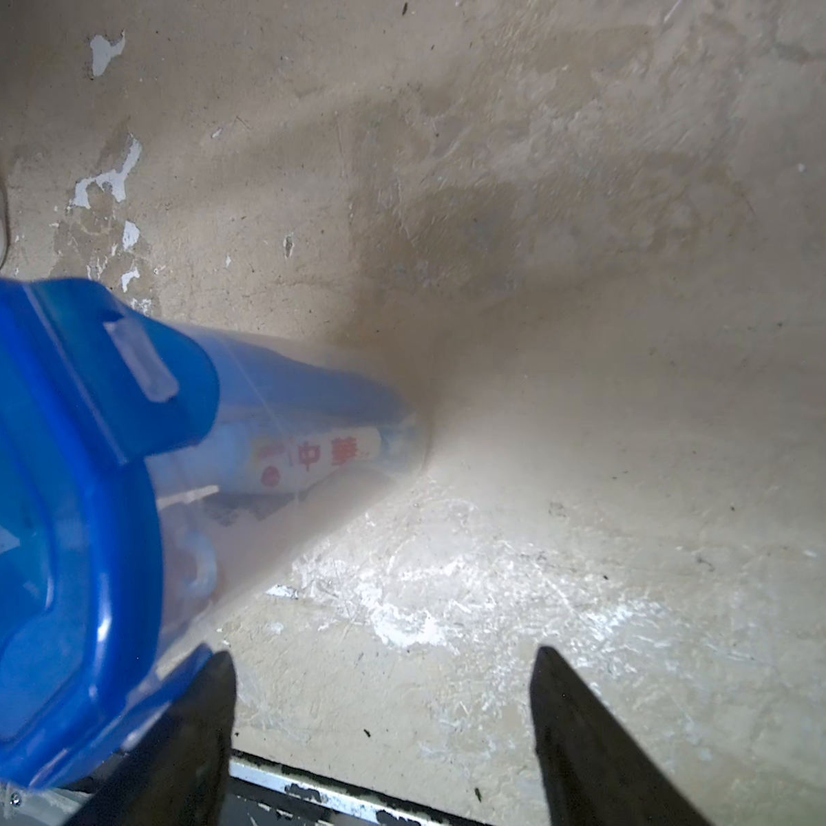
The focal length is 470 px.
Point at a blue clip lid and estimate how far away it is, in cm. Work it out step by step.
Pixel: (32, 388)
Opposite edges: (22, 784), (45, 282)
Span in pixels = sqrt((45 - 22)^2 + (784 - 282)^2) = 503 px
Real span: about 7.8 cm
Distance = focal length * real span / span in pixels = 470 * 7.8 / 503 = 7.3 cm
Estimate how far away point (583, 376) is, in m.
0.174
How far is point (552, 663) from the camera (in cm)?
8.8
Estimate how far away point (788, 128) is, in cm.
14.4
